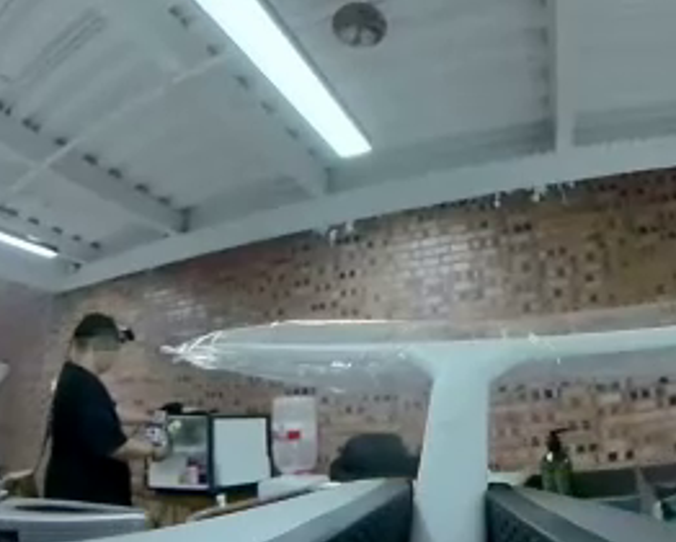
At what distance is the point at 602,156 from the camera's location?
271.6 cm

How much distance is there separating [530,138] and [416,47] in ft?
4.404

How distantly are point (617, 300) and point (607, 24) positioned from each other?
197.3 centimetres

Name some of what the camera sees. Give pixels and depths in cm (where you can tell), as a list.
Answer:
- handle (447, 452)
- standing person (96, 411): 225.5 cm

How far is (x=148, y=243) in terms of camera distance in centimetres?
525.4

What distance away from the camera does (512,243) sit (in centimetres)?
288.1

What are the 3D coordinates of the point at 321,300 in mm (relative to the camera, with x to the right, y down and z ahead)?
(-154, 266, 3564)

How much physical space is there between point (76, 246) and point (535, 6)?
641.3 centimetres

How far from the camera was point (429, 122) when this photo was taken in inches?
126.01

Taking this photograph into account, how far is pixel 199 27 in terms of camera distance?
253.7 cm

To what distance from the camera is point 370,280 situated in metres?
3.393

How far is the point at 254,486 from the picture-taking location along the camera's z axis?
299.5 centimetres

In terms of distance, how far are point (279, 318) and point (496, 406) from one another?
2.109m

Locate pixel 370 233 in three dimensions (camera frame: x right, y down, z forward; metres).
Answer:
(0.281, -0.337, 3.544)

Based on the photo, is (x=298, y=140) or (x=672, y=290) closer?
(x=672, y=290)

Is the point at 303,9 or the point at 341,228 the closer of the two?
the point at 303,9

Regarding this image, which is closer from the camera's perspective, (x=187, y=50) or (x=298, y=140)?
(x=187, y=50)

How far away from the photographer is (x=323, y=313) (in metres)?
3.511
